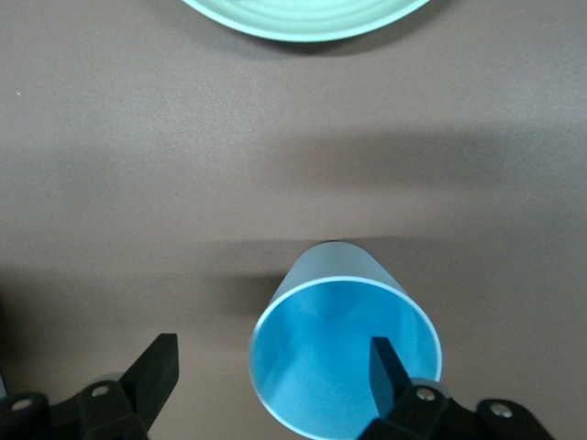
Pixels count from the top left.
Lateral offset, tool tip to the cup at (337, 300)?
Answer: Right by 3.6 centimeters.
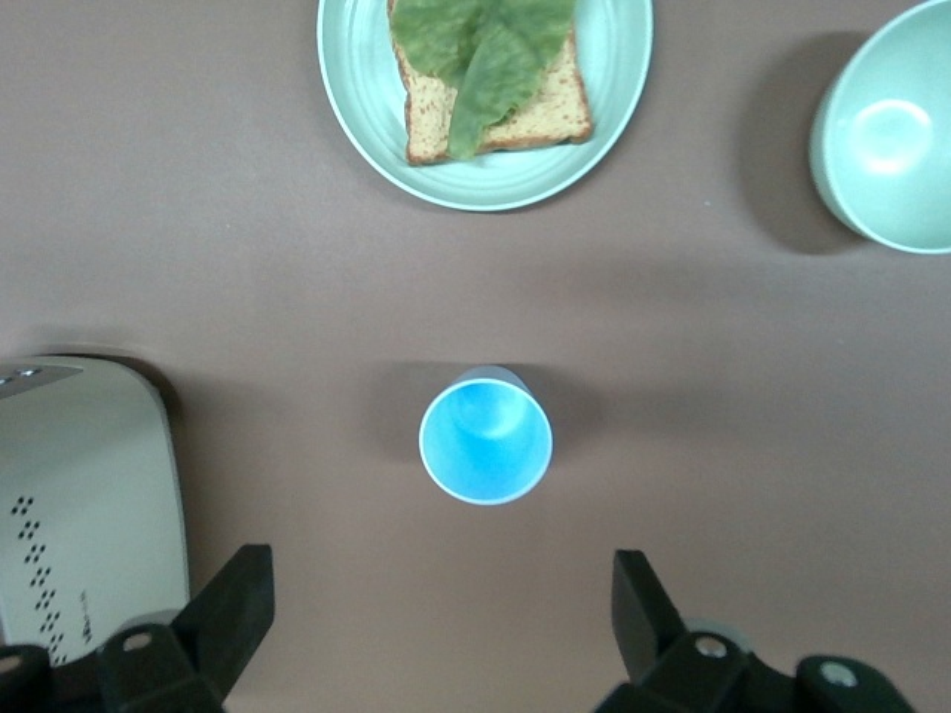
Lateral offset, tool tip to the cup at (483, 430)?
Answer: Right by 1.2 centimeters.
